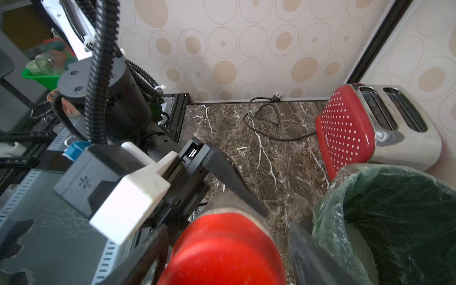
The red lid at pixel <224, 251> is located 2.4 cm from the end effector's fingertips.
